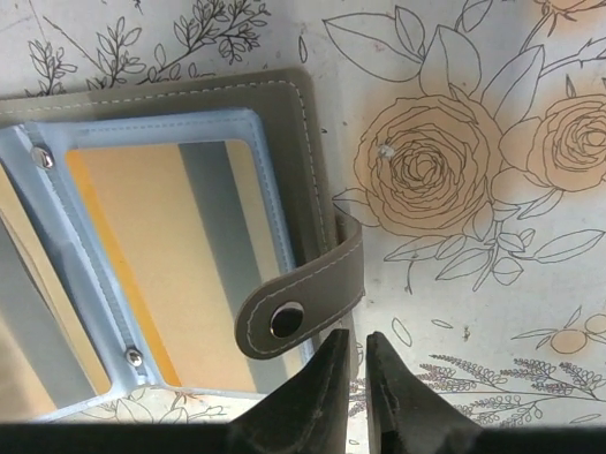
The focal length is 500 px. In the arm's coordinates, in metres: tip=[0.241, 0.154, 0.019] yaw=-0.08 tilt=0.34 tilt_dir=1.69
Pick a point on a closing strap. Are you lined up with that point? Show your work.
Closing strap: pixel (298, 302)
Where the gripper would land: (361, 310)
Gap right in the picture ≈ -0.013 m
Gap up in the picture ≈ 0.024 m
Picture right, in the arm's axes = (cos(yaw), sin(yaw)) = (cos(-0.08), sin(-0.08)) = (0.997, -0.080)
Picture up, in the arm's axes = (-sin(yaw), cos(yaw)) = (0.080, 0.997)
Move = gap right × picture right + gap up × picture up = -0.013 × (0.997, -0.080) + 0.024 × (0.080, 0.997) = (-0.011, 0.025) m
Goal = tip + move = (0.241, 0.154) + (-0.011, 0.025) = (0.230, 0.179) m
Distance to move = √((-0.011)² + 0.025²) = 0.027 m
Lined up (within 0.02 m)? 0.027 ≥ 0.02, so no
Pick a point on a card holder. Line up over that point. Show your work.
Card holder: pixel (166, 275)
Where the gripper would land: (361, 310)
Gap right in the picture ≈ -0.058 m
Gap up in the picture ≈ 0.017 m
Picture right, in the arm's axes = (cos(yaw), sin(yaw)) = (cos(-0.08), sin(-0.08)) = (0.997, -0.080)
Picture up, in the arm's axes = (-sin(yaw), cos(yaw)) = (0.080, 0.997)
Move = gap right × picture right + gap up × picture up = -0.058 × (0.997, -0.080) + 0.017 × (0.080, 0.997) = (-0.056, 0.022) m
Goal = tip + move = (0.241, 0.154) + (-0.056, 0.022) = (0.185, 0.176) m
Distance to move = √((-0.056)² + 0.022²) = 0.060 m
Lined up already (within 0.02 m)? 0.060 ≥ 0.02, so no
